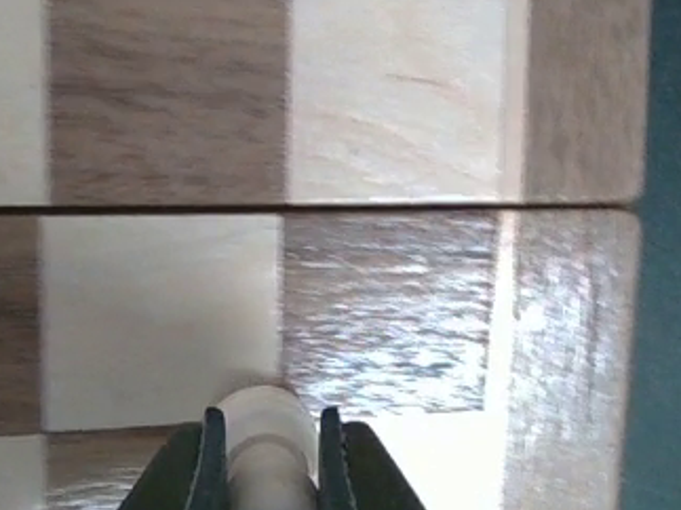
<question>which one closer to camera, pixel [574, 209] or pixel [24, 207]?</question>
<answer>pixel [24, 207]</answer>
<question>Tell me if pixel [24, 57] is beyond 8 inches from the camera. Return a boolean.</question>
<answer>False</answer>
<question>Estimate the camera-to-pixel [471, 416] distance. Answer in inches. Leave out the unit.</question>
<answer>4.8</answer>
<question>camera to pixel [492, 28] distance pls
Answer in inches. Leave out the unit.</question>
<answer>4.4</answer>
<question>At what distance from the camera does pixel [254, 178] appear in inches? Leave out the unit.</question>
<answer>4.2</answer>
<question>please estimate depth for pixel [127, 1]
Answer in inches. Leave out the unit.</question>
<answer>3.9</answer>
